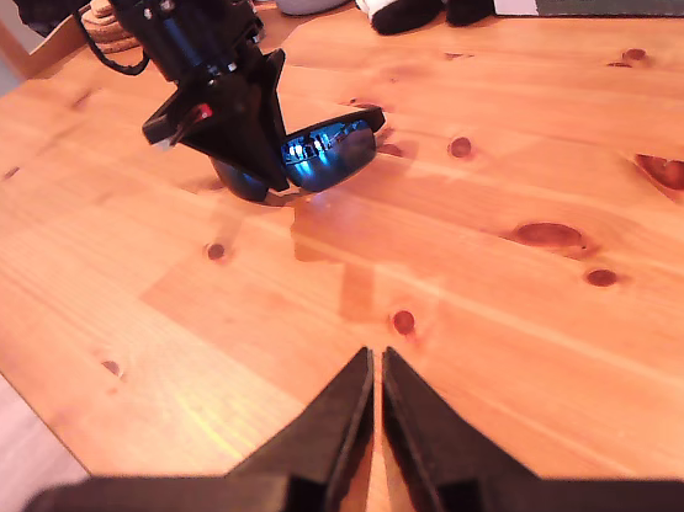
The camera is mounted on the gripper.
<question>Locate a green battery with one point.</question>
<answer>not in frame</answer>
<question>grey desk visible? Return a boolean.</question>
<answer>false</answer>
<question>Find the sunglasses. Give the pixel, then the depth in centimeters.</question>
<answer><333, 150>, 37 cm</answer>
